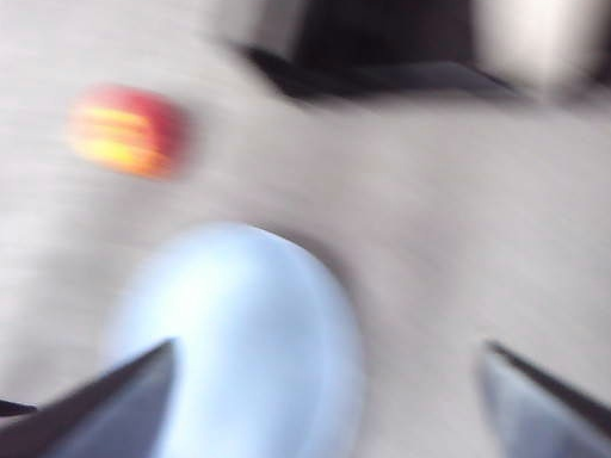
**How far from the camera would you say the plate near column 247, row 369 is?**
38.9 cm.

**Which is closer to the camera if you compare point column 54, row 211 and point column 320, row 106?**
Point column 320, row 106.

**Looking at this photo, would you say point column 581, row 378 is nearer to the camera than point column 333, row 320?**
Yep.

